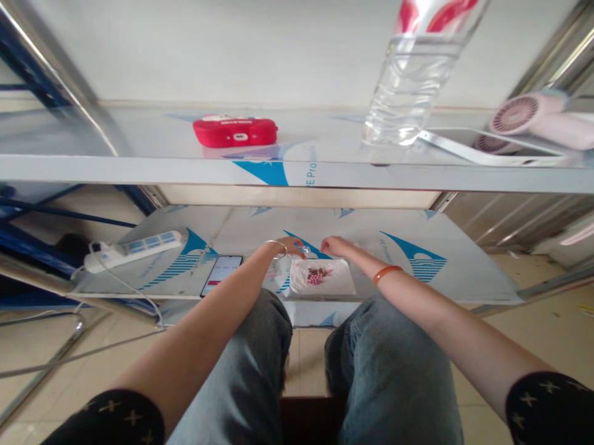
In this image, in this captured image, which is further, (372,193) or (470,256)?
(372,193)

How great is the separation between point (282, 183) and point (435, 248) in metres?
0.640

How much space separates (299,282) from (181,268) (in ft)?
1.116

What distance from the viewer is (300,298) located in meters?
0.503

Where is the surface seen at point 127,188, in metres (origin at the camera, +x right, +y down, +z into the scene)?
(-0.636, -0.169, 0.766)

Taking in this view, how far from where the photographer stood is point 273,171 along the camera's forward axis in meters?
0.190

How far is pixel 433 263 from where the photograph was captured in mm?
573

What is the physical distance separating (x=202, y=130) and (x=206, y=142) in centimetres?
1.5

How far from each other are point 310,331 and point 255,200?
0.786 m

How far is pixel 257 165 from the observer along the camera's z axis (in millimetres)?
184

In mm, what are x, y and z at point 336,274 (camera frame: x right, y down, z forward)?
(113, 199, 556)

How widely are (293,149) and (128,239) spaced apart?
0.710 metres

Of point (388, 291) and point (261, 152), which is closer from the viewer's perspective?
point (261, 152)

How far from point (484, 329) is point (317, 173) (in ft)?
0.866

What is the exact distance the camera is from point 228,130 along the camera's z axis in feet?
0.668

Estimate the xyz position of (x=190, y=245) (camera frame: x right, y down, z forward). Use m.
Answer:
(-0.345, 0.102, 0.651)

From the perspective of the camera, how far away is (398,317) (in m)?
0.278

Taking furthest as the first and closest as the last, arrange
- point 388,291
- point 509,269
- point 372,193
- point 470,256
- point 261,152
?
point 509,269
point 372,193
point 470,256
point 388,291
point 261,152

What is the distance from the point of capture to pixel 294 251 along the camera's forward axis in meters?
0.472

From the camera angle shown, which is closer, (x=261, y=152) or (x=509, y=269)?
(x=261, y=152)

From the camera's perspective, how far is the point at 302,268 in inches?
22.38

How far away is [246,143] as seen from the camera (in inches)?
8.63

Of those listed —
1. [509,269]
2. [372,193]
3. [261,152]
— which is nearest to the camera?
[261,152]
